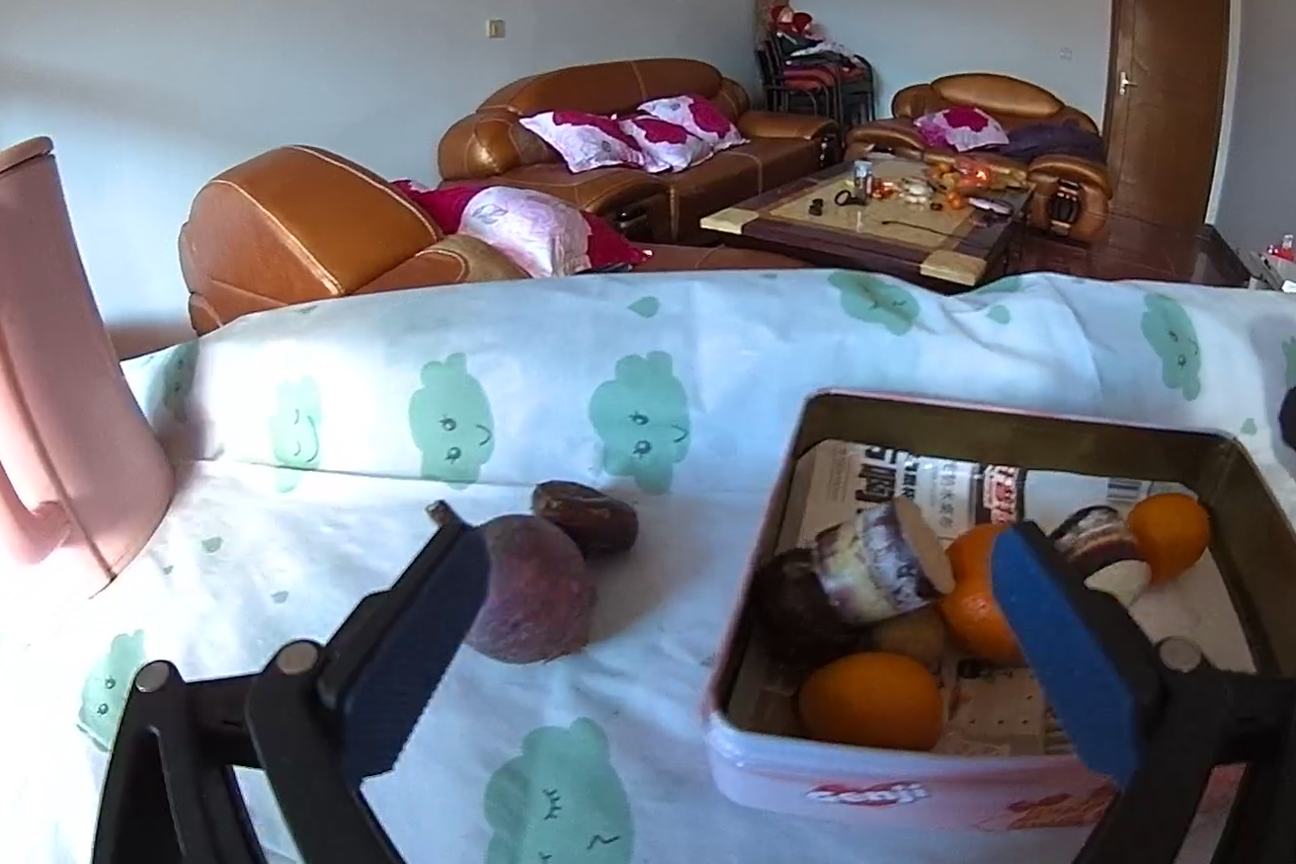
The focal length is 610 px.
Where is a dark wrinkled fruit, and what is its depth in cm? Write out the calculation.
Position in the image: (588, 517)
Edge pixels: (531, 496), (635, 544)
Size in the image = √((635 - 531)² + (544 - 496)²) = 115 px
Real size ≈ 4.2 cm
Depth = focal length × real size / size in the image = 610 × 4.2 / 115 = 22.3 cm
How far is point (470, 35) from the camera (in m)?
2.241
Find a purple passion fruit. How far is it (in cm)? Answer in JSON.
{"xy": [533, 599], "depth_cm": 16.0}
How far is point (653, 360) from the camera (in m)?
0.264
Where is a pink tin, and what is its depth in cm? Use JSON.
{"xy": [953, 782], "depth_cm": 10.6}
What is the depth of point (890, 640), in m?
0.161
